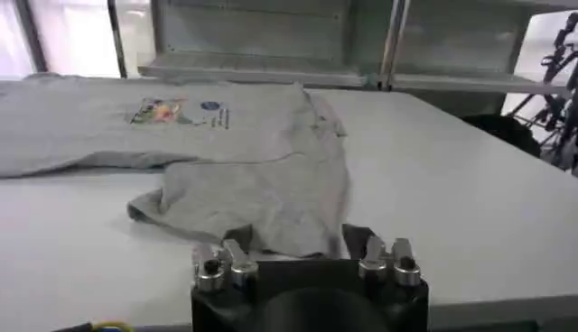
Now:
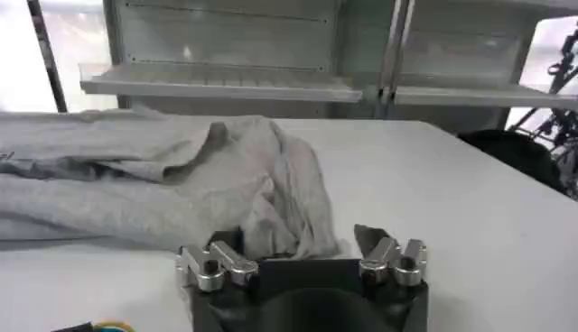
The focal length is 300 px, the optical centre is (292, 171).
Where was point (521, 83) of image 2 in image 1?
[516, 73]
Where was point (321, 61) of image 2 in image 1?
[332, 52]
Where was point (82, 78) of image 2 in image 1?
[138, 63]
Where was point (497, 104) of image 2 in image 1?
[491, 90]
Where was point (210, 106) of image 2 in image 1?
hidden
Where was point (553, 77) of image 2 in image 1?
[546, 67]
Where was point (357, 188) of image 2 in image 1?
[347, 122]
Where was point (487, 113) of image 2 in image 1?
[484, 99]
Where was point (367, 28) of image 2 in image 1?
[371, 23]
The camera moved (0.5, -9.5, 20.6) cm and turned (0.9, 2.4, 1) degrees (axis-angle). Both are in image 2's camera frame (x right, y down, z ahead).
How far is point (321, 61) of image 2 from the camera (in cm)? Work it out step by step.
Same point in image 1: (332, 52)
Lens distortion: small
With the camera's turn undone = (332, 52) rotated by (-0.9, -2.4, -1) degrees = (317, 57)
Disparity in x = 317 - 321 = -4 px, too small to triangulate
Depth by eye ≈ 135.3 cm
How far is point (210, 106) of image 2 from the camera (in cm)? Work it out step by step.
Same point in image 1: hidden, so can't triangulate
Depth by eye ≈ 132.6 cm
